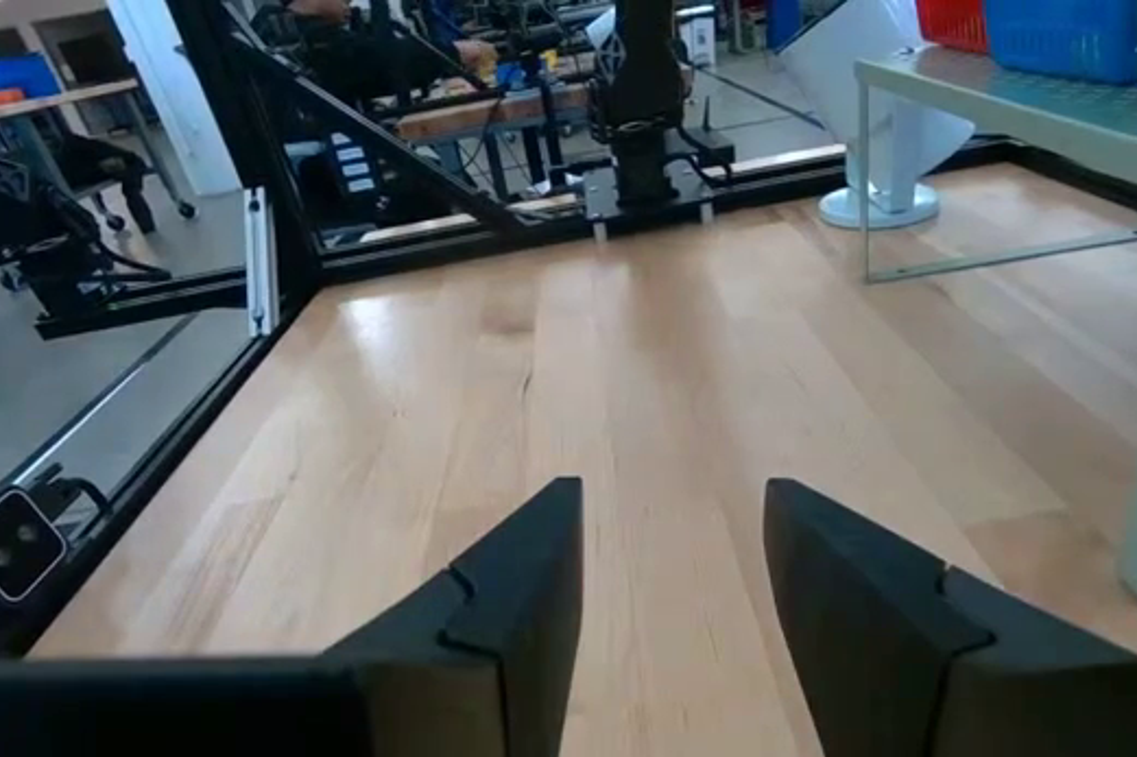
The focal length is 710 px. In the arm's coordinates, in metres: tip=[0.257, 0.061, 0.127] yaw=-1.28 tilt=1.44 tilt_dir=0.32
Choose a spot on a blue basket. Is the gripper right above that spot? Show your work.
Blue basket: pixel (1072, 40)
Spot straight below the gripper: below the picture
Gap right in the picture ≈ 0.182 m
Gap up in the picture ≈ 0.232 m
Picture right, in the arm's axes = (cos(yaw), sin(yaw)) = (cos(-1.28), sin(-1.28)) = (0.287, -0.958)
Picture up, in the arm's axes = (-sin(yaw), cos(yaw)) = (0.958, 0.287)
Move = gap right * picture right + gap up * picture up = 0.182 * (0.287, -0.958) + 0.232 * (0.958, 0.287) = (0.274, -0.108) m
New position = tip + move = (0.257, 0.061) + (0.274, -0.108) = (0.531, -0.047) m
Length of the move = sqrt(0.274^2 + (-0.108)^2) = 0.295 m
Lined up (within 0.02 m)? 0.295 >= 0.02, so no
